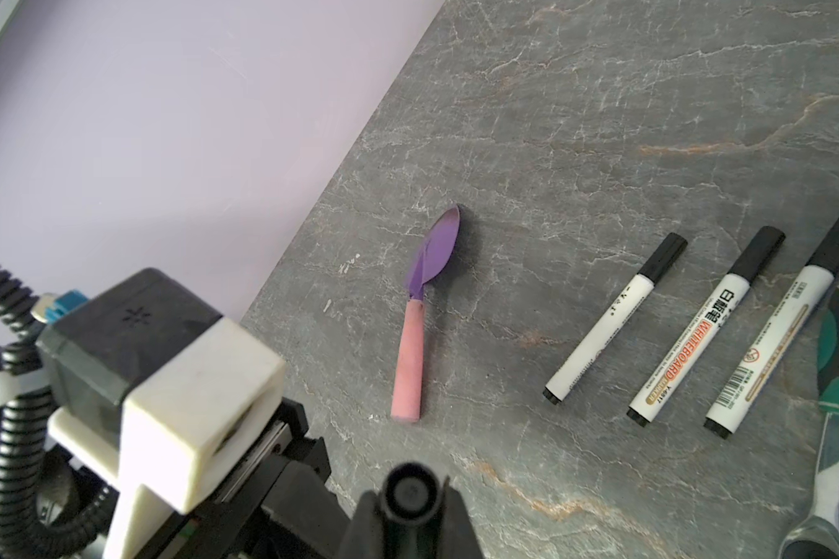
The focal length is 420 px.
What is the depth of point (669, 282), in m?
0.282
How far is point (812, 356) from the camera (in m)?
0.224
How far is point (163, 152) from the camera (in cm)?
52.9
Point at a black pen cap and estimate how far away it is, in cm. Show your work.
Position in the image: (760, 251)
Edge pixels: (741, 276), (776, 229)
Size in pixels = √((776 - 741)² + (276 - 229)²) = 59 px
Physical size ≈ 3.4 cm
Distance from the camera = focal length × physical size / size in pixels = 420 × 3.4 / 59 = 24.2 cm
